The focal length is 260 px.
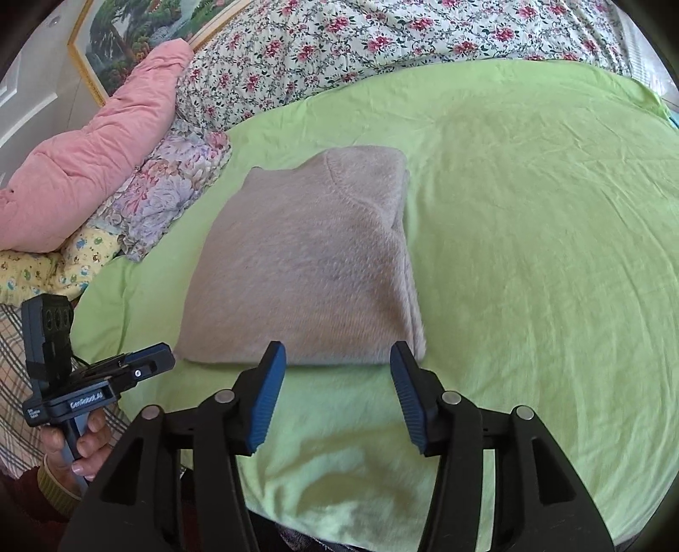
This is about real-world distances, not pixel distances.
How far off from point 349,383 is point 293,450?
64mm

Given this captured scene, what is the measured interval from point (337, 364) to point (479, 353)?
0.092 m

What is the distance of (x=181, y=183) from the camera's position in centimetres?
59.9

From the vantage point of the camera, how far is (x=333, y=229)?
0.640 ft

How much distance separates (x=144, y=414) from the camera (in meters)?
0.060

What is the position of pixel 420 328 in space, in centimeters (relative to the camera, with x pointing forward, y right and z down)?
(14.4, 4.8, 2.7)

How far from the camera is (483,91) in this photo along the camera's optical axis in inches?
13.58

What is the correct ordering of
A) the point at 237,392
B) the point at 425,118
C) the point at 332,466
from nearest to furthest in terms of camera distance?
the point at 237,392, the point at 332,466, the point at 425,118

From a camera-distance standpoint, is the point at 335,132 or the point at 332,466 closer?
the point at 332,466

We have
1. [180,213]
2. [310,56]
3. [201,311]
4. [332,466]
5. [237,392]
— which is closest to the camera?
[237,392]

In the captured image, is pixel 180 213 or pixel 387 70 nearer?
pixel 387 70

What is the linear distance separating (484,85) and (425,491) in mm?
605

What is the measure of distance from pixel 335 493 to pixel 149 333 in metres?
0.340

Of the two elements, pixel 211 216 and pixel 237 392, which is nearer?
pixel 237 392

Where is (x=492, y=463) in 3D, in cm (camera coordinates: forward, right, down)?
(9.0, 7.8, 9.1)

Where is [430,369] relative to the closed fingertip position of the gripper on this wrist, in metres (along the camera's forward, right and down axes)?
(0.014, 0.054, 0.016)

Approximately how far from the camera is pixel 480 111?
323 mm

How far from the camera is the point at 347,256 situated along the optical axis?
181 millimetres

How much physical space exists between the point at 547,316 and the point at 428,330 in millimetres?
80

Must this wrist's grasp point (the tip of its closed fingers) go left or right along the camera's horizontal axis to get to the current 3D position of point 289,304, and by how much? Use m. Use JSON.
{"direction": "left", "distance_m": 0.035}

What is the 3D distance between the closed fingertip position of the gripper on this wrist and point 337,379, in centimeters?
4.6

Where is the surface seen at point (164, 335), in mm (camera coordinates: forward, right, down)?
(290, -230, 71)

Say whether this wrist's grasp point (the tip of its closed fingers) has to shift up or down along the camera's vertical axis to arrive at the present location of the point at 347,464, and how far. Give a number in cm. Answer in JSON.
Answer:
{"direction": "down", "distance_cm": 7.6}

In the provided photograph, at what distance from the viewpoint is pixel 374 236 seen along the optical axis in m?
0.175

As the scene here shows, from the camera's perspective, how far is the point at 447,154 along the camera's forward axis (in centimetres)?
30.2

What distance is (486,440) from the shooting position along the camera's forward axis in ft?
0.203

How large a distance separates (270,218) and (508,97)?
466mm
